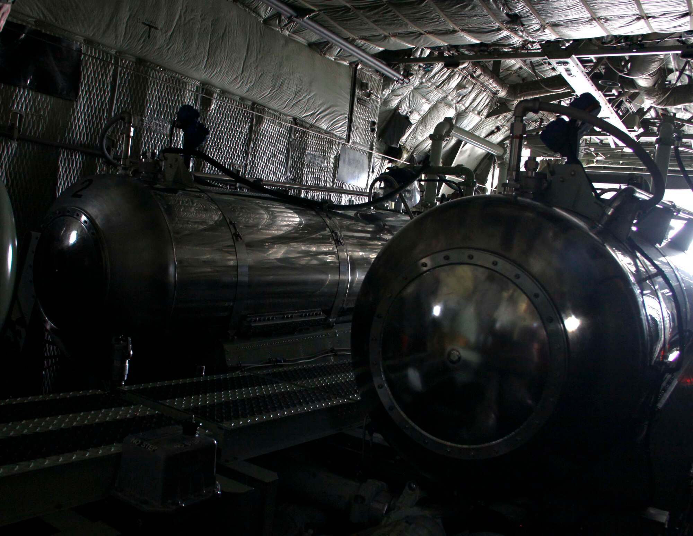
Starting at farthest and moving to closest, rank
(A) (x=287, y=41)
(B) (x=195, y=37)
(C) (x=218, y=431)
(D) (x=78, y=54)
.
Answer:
(A) (x=287, y=41) → (B) (x=195, y=37) → (D) (x=78, y=54) → (C) (x=218, y=431)

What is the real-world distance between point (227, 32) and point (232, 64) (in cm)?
30

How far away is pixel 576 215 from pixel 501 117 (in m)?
9.09

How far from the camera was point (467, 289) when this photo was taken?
7.61ft

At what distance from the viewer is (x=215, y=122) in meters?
6.05

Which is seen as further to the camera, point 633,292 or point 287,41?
point 287,41

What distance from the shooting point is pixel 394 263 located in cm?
262

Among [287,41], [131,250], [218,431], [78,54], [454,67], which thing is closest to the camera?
[218,431]

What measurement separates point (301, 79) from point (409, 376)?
17.6ft

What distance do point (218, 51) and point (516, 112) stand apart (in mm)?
4055

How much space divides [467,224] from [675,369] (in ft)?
3.52

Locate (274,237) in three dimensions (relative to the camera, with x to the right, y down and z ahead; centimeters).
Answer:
(-53, -22, 441)

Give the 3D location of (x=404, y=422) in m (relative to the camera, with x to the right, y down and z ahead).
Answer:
(0.24, 0.65, 2.51)

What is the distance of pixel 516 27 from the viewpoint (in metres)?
5.80

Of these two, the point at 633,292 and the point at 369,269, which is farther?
the point at 369,269

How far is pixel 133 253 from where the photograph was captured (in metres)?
3.59

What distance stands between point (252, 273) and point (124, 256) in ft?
2.89

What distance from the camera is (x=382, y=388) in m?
2.58

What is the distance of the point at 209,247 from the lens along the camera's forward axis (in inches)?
153

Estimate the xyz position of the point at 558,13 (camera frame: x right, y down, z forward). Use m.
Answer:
(1.89, -2.28, 5.33)

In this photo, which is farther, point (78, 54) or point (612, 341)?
point (78, 54)

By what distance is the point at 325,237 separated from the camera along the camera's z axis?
193 inches

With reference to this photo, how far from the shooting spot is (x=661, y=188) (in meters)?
2.64
